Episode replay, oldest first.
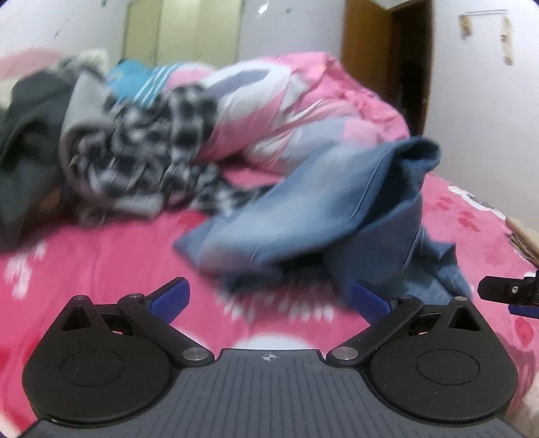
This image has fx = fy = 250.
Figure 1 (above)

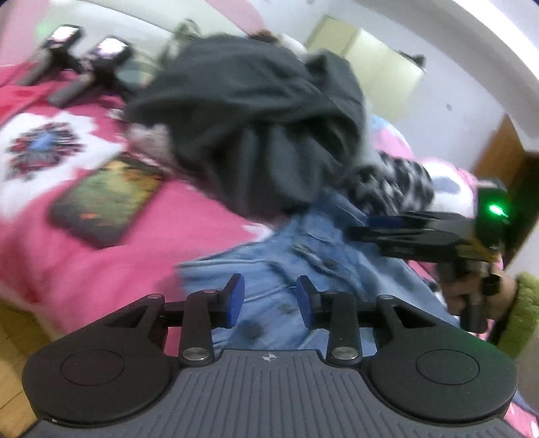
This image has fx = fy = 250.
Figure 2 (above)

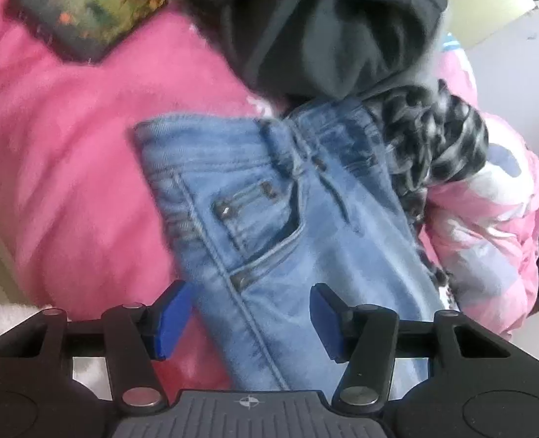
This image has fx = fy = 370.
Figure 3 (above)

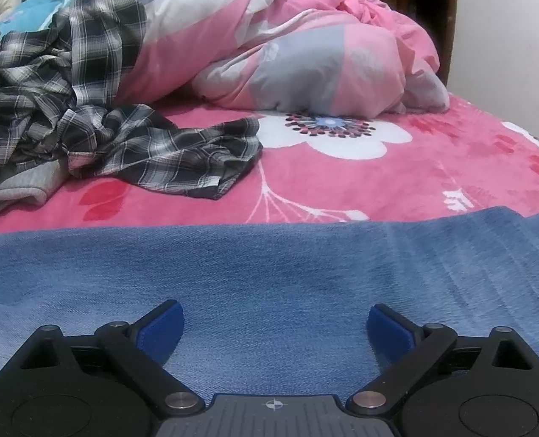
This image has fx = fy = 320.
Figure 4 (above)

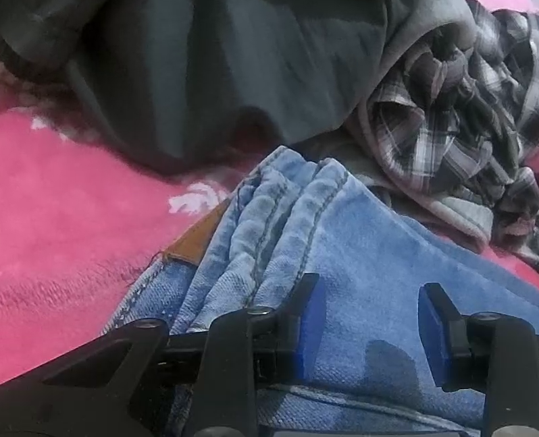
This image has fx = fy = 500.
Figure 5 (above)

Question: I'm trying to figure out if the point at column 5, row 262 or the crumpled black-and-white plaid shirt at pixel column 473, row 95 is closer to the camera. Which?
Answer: The point at column 5, row 262 is closer to the camera.

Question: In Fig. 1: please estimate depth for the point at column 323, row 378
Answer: Roughly 52mm from the viewpoint.

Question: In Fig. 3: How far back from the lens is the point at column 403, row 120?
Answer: It's about 420mm away.

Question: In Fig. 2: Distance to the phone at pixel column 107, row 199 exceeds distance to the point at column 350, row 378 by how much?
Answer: By about 122mm.

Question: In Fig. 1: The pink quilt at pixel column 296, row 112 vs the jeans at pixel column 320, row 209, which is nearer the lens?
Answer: Pretty sure it's the jeans.

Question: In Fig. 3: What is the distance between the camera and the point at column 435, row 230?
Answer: It's roughly 720mm from the lens.

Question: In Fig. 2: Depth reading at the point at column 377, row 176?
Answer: Roughly 376mm from the viewpoint.

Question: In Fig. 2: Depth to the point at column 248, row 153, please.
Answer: 271mm, roughly.

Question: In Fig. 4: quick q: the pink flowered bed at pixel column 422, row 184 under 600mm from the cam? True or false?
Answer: true

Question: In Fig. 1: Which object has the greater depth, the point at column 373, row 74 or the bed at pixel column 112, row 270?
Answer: The point at column 373, row 74 lies farther out.

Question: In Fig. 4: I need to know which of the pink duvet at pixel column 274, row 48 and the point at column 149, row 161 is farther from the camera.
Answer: Farther: the pink duvet at pixel column 274, row 48

